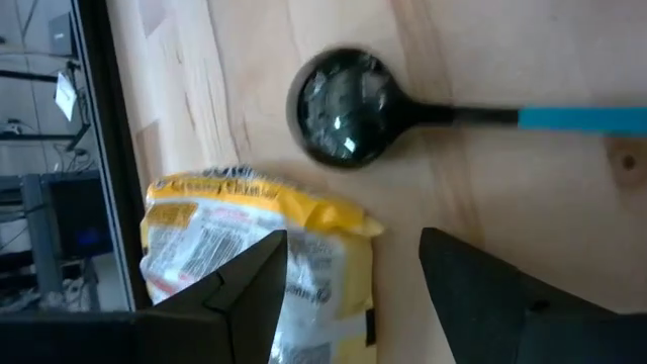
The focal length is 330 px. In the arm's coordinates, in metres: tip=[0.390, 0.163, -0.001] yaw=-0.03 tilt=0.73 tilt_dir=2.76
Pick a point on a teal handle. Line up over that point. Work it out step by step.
Teal handle: pixel (582, 120)
Spot straight below the gripper: (361, 240)
Gap right in the image ~ 0.057 m
Gap up in the image ~ 0.038 m
Image right, in the arm's axes = (cos(yaw), sin(yaw)) = (cos(-0.03), sin(-0.03)) = (1.000, -0.030)
Image up, in the arm's axes = (-sin(yaw), cos(yaw)) = (0.030, 1.000)
Move = gap right * image right + gap up * image up = 0.057 * (1.000, -0.030) + 0.038 * (0.030, 1.000) = (0.058, 0.036) m
Target = tip + move = (0.390, 0.163) + (0.058, 0.036) = (0.448, 0.199) m
Distance to move = sqrt(0.058**2 + 0.036**2) = 0.068 m
Lined up before the move (within 0.02 m)? 0.068 >= 0.02, so no
